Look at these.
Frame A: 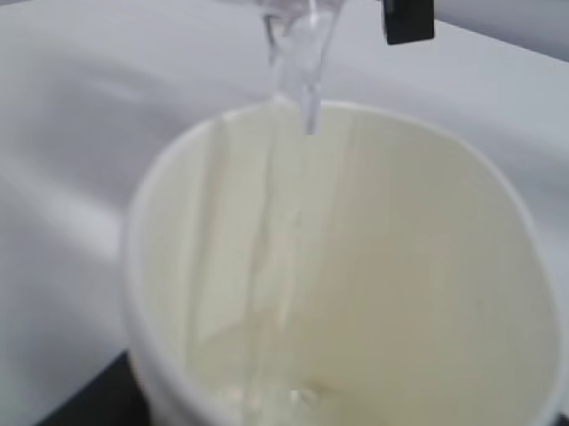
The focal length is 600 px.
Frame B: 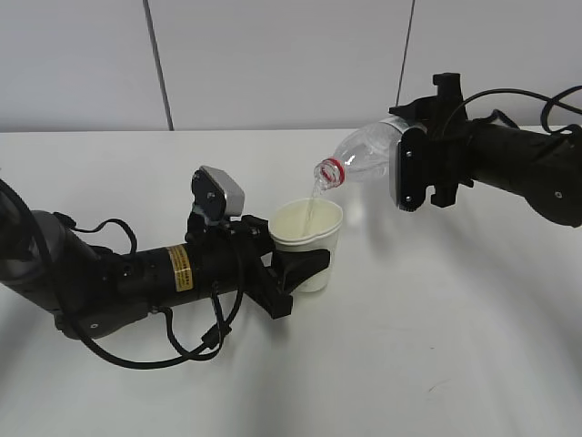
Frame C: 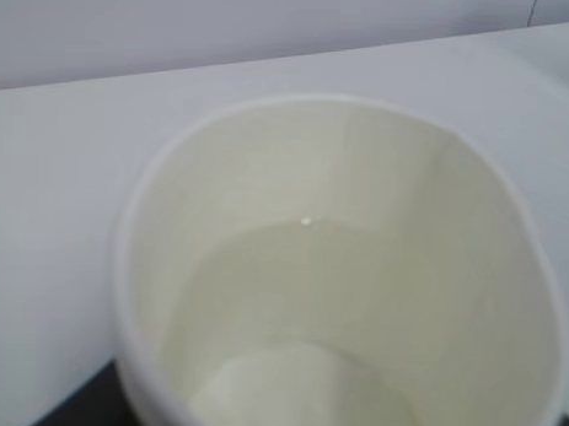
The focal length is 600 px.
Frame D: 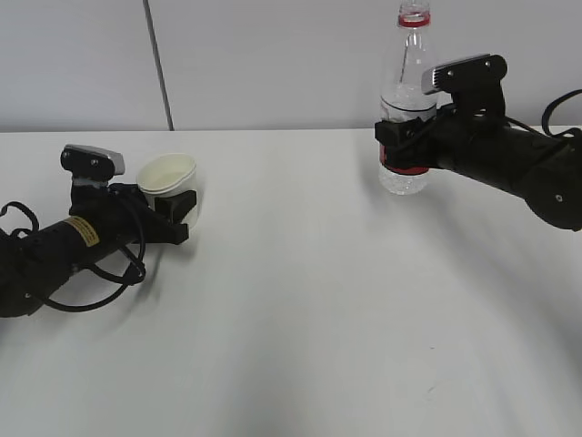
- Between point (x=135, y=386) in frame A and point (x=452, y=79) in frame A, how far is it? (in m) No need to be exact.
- roughly 0.41 metres
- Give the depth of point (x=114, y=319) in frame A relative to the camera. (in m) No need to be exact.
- roughly 0.20 metres
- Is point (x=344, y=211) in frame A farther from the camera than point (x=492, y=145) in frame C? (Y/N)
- N
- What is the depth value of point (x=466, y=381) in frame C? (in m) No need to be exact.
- roughly 0.10 metres
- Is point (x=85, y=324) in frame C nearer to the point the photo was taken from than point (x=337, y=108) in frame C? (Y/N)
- N
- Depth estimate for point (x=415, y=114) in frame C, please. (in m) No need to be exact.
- roughly 0.30 metres
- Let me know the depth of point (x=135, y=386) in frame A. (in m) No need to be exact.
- roughly 0.09 metres
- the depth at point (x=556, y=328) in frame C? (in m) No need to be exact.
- roughly 0.18 metres
